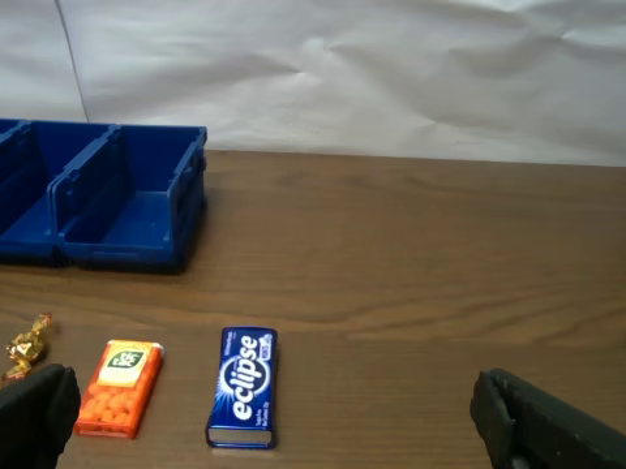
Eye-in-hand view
Query: By how much should the gripper move forward to bring its tips level with the orange box at pixel column 115, row 396?
Result: 10.8 centimetres.
Query: By how much, and which way, is the blue mint tin at pixel column 239, row 425 off to the side of the gripper?
Result: Left 2.5 centimetres.
Query: what is distance of the blue mint tin at pixel column 239, row 425 to the camera
Result: 24.1 centimetres.
